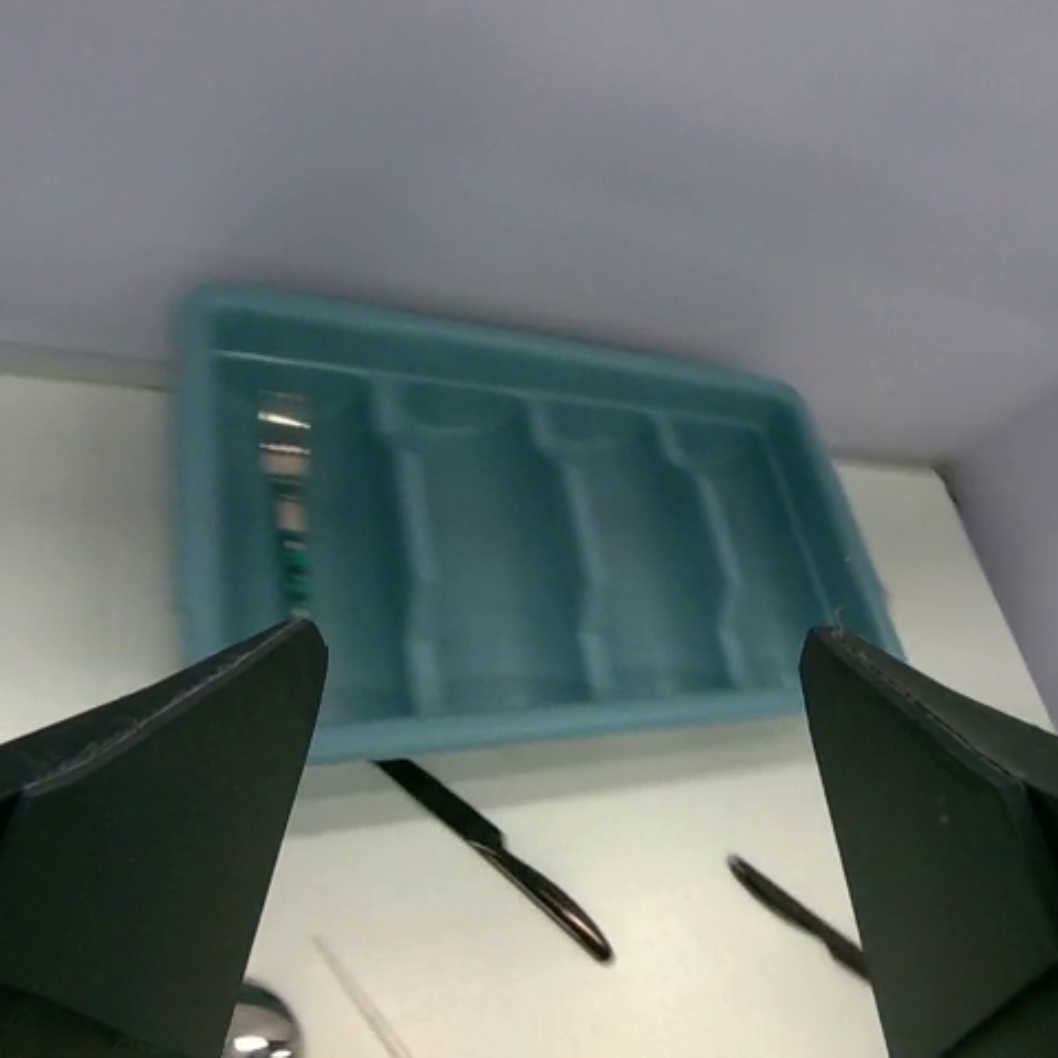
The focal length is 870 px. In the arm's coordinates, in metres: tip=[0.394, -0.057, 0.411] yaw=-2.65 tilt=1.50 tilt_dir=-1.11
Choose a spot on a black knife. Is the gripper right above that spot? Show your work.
Black knife: pixel (463, 821)
Where the gripper would land: (209, 965)
Offset right in the picture: about 0.127 m
Offset up in the picture: about 0.092 m
Picture right, in the arm's axes = (cos(yaw), sin(yaw)) = (cos(-2.65), sin(-2.65)) = (-0.882, -0.472)
Picture up, in the arm's axes = (-sin(yaw), cos(yaw)) = (0.472, -0.882)
Move = offset right * picture right + offset up * picture up = 0.127 * (-0.882, -0.472) + 0.092 * (0.472, -0.882) = (-0.069, -0.141) m
Goal = tip + move = (0.394, -0.057) + (-0.069, -0.141) = (0.325, -0.198) m
Length of the move = sqrt((-0.069)^2 + (-0.141)^2) = 0.157 m
Lined up (within 0.02 m)? 0.157 >= 0.02, so no
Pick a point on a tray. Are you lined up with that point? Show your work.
Tray: pixel (571, 538)
Where the gripper would land: (209, 965)
Offset right in the picture: about 0.158 m
Offset up in the picture: about 0.273 m
Picture right, in the arm's axes = (cos(yaw), sin(yaw)) = (cos(-2.65), sin(-2.65)) = (-0.882, -0.472)
Picture up, in the arm's axes = (-sin(yaw), cos(yaw)) = (0.472, -0.882)
Move = offset right * picture right + offset up * picture up = 0.158 * (-0.882, -0.472) + 0.273 * (0.472, -0.882) = (-0.011, -0.315) m
Goal = tip + move = (0.394, -0.057) + (-0.011, -0.315) = (0.383, -0.372) m
Length of the move = sqrt((-0.011)^2 + (-0.315)^2) = 0.315 m
Lined up (within 0.02 m)? 0.315 >= 0.02, so no
